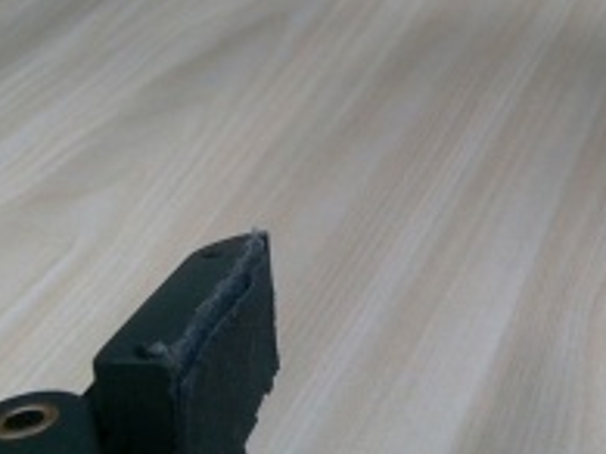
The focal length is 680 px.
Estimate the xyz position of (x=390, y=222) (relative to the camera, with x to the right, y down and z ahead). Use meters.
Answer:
(0.027, -0.001, 0.204)

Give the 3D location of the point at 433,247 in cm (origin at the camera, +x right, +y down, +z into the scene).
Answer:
(3.9, 0.6, 19.6)

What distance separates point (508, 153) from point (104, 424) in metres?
0.173

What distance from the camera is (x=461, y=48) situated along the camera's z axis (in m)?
0.254

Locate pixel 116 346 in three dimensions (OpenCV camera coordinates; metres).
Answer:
(-0.019, 0.012, 0.074)

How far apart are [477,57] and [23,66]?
0.548 feet

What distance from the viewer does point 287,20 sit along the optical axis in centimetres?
27.4

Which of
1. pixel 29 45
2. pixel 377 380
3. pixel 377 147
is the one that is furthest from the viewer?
pixel 29 45

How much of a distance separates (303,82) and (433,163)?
0.201 ft

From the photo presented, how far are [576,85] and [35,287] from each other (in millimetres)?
188

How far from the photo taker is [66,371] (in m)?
0.185

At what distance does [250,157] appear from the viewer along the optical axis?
22.7cm

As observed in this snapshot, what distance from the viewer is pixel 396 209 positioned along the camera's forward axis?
0.677 feet

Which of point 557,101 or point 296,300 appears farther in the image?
point 557,101

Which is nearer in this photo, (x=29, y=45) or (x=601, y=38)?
(x=601, y=38)

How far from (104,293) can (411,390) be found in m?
0.090

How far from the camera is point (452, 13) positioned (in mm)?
268

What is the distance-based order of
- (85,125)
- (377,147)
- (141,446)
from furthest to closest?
(85,125) → (377,147) → (141,446)

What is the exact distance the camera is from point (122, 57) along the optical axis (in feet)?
0.880

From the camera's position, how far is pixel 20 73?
267mm

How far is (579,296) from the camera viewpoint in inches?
7.03

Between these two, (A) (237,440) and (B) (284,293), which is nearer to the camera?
(A) (237,440)

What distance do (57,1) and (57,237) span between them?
0.128 m
